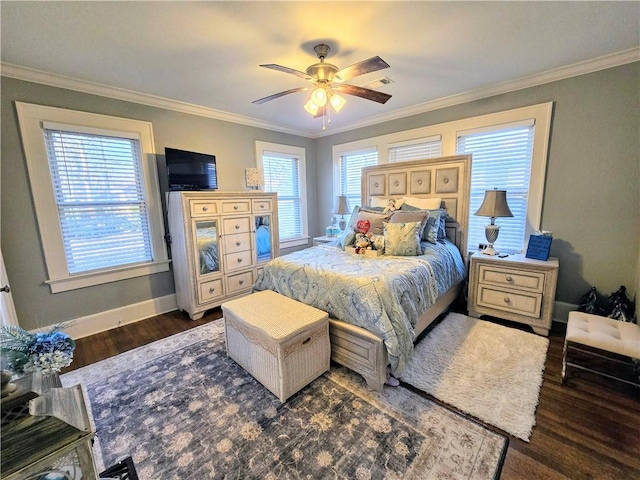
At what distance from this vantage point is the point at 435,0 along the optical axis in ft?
5.27

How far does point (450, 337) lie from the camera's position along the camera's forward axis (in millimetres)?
2533

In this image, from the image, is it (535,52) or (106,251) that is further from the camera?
(106,251)

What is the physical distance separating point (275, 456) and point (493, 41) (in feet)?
10.5

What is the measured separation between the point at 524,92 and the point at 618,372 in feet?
8.86

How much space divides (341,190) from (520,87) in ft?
8.79

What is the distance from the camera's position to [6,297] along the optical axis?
2135 mm

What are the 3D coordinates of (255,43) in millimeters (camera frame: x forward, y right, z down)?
(2018, -493, -1502)

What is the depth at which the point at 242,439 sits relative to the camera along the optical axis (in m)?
1.54

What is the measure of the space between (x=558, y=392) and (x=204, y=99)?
4267 millimetres

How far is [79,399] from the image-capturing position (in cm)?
94

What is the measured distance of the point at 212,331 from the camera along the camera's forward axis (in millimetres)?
2811

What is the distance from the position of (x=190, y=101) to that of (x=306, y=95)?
4.62 feet

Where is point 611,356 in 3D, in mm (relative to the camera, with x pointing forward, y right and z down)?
(2215, 2447, 978)

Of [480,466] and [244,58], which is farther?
[244,58]

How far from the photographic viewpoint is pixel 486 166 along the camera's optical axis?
3189 mm

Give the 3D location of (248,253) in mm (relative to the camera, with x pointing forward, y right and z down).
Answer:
(3510, -951, 180)

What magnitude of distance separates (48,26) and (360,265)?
9.10ft

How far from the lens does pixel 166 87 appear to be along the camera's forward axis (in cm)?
276

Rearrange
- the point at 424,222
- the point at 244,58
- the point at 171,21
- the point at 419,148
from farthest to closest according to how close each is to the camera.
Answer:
the point at 419,148
the point at 424,222
the point at 244,58
the point at 171,21

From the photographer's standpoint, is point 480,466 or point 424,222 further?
point 424,222

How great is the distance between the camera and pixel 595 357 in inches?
87.2

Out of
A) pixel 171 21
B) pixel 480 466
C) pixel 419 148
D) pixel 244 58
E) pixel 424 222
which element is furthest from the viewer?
pixel 419 148
